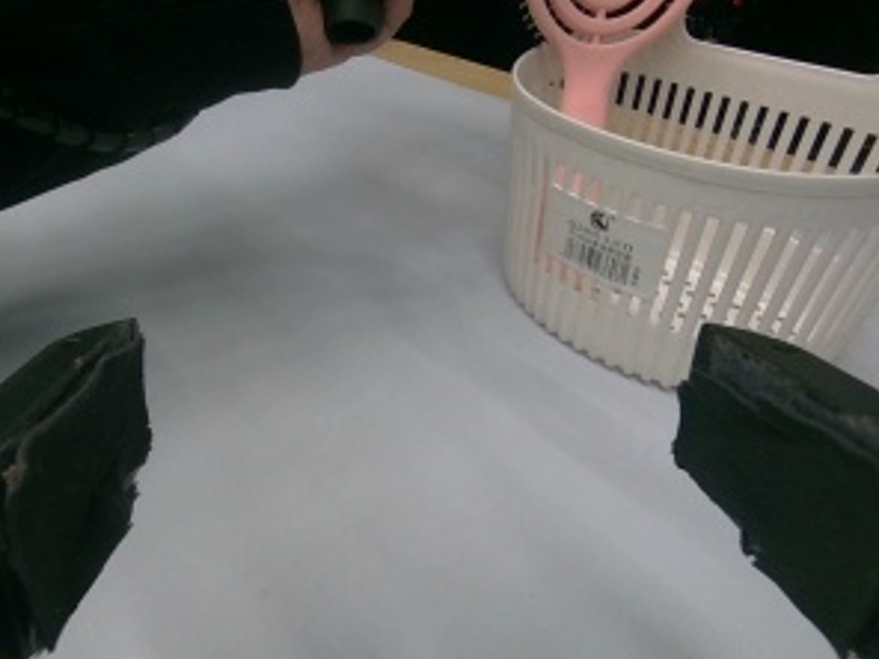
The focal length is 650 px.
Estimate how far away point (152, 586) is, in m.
0.206
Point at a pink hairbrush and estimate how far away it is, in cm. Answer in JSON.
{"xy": [604, 7], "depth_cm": 26.8}
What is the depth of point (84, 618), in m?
0.199
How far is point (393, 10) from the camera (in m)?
0.238
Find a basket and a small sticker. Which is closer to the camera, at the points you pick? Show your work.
Basket: pixel (737, 209), depth ≈ 19.7 cm
Small sticker: pixel (604, 241), depth ≈ 23.4 cm
Comparison: 19.7 < 23.4
Closer: basket
